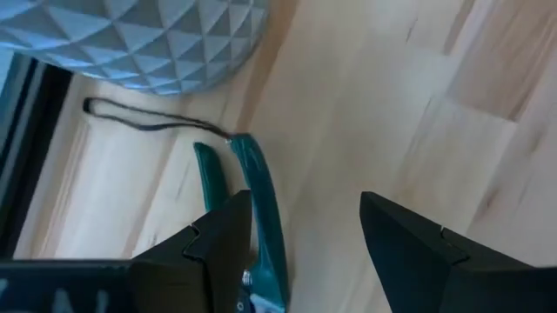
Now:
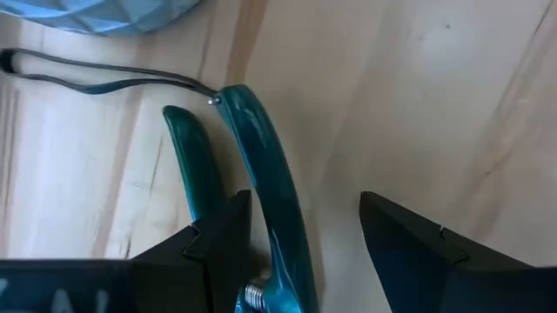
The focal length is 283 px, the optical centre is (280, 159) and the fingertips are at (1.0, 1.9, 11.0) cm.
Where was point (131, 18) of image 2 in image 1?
[179, 77]
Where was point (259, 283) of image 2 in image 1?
[249, 267]
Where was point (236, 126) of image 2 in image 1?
[242, 159]
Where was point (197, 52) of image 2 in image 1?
[219, 108]
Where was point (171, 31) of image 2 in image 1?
[202, 93]
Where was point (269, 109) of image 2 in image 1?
[264, 150]
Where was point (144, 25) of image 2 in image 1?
[186, 88]
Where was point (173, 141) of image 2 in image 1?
[199, 166]
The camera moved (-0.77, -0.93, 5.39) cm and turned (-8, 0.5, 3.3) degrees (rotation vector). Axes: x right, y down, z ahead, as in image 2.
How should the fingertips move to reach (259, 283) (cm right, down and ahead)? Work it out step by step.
Same point in image 1: (249, 267)
Lens distortion: small
Without the rotation = (249, 267) rotated by (8, -0.5, -3.3) degrees = (253, 225)
Shift in y = 225 − 283 = -58 px
Pixels from centre = 225 − 159 = 66 px
Depth = (focal length × move down − pixels from centre × move ahead) / shift = (283 × (-0.93) − 66 × 5.39) / (-58) = (-263.19 − 355.74) / (-58) = -618.93 / (-58) = 10.7 cm
Right of the camera = (x − centre x) × depth / focal length = (259 − 280) × 10.7 / 283 = -0.8 cm
Down from the camera = (y − centre y) × depth / focal length = (283 − 159) × 10.7 / 283 = 4.7 cm
From the fingertips = (right, down, depth) − fingertips = (-0.8, 4.7, 10.7) − (1.0, 1.9, 11.0) = (-1.8, 2.8, -0.3) cm
Between the fingers? no
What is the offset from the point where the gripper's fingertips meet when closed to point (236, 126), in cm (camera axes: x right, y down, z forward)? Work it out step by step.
Same point in image 1: (242, 159)
Lens distortion: small
Without the rotation = (242, 159) rotated by (8, -0.5, -3.3) degrees = (238, 122)
Shift in y = 122 − 126 = -4 px, too small to triangulate
Estimated depth ≈ 9.0 cm
Right of the camera = (x − centre x) × depth / focal length = (236 − 280) × 9.0 / 283 = -1.4 cm
Down from the camera = (y − centre y) × depth / focal length = (126 − 159) × 9.0 / 283 = -1.0 cm
From the fingertips = (right, down, depth) − fingertips = (-1.4, -1.0, 9.0) − (1.0, 1.9, 11.0) = (-2.4, -2.9, -2.0) cm
Between the fingers? no
